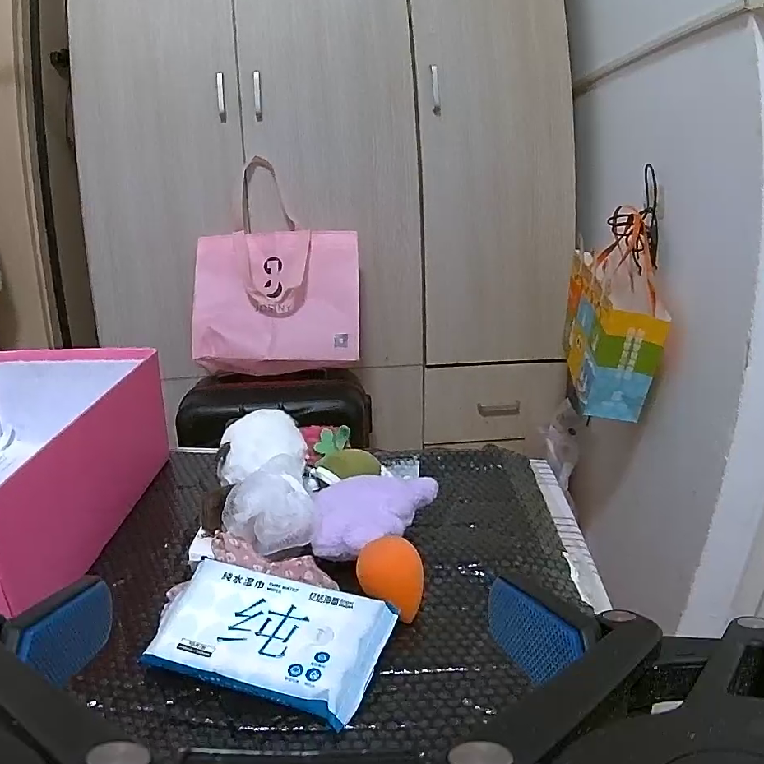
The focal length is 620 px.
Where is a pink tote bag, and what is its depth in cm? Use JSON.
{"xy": [276, 302], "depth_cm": 112.5}
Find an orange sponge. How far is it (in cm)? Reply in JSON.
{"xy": [391, 572], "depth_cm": 35.5}
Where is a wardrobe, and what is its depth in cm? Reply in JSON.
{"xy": [358, 30], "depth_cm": 101.7}
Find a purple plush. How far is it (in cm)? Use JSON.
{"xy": [358, 510], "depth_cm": 41.8}
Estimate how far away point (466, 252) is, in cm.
120.3
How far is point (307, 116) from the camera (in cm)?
109.2
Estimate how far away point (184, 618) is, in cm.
33.7
